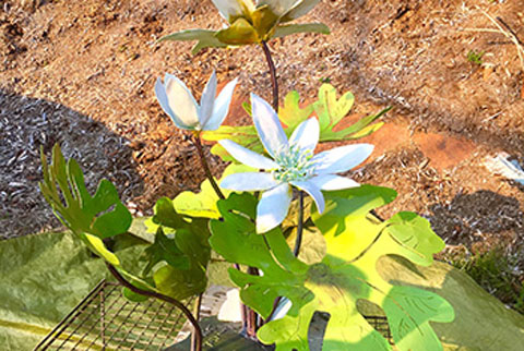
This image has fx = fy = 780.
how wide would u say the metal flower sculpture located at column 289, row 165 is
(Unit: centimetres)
I'd put it at 20.7cm.
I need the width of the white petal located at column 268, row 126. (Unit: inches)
Around 1.4in across.
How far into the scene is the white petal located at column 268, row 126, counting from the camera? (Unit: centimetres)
The white petal located at column 268, row 126 sits about 112.5cm away.
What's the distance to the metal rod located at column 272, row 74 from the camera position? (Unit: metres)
Maybe 1.216m.
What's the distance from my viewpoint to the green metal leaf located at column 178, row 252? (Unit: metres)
It's 1.188m away.
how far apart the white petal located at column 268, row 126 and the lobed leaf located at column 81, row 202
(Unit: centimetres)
Roughly 29.2cm in a straight line.
